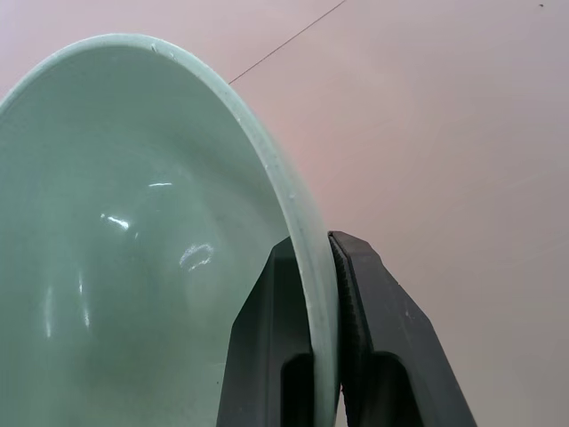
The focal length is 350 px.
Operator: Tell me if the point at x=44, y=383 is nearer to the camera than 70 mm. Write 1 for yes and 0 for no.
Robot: 0
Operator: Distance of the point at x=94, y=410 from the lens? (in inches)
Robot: 5.2 in.
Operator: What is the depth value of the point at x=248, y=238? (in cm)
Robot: Looks like 11.5 cm.
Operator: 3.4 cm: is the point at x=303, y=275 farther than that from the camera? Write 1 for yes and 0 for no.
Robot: 1
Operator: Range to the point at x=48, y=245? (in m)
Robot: About 0.138 m.
